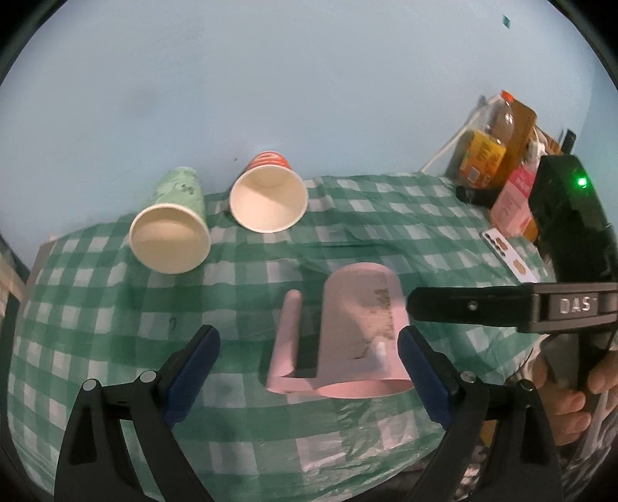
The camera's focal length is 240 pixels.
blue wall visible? Yes.
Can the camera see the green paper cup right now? Yes.
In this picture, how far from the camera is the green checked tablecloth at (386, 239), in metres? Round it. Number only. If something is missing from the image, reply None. 0.30
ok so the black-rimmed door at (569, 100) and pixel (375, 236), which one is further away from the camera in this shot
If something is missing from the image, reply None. None
